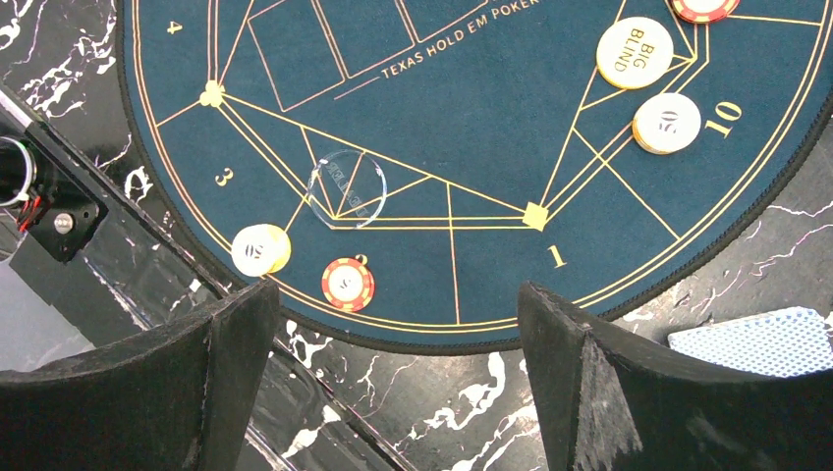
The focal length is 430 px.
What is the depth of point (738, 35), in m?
0.29
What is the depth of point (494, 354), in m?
0.32
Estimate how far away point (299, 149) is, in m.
0.35
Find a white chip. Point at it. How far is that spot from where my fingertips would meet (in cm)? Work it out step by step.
Where the fingertips would meet: at (394, 290), depth ≈ 14.9 cm
White chip: at (635, 51), depth ≈ 29.9 cm
Ahead = object depth - fingertip depth = 29.9 - 14.9 = 15.0 cm
Right of the fingertips ≈ 16.2 cm
Down from the fingertips ≈ -15.1 cm
Total distance = √(ahead² + right² + down²) = √(15.0² + 16.2² + (-15.1)²) = 26.7 cm
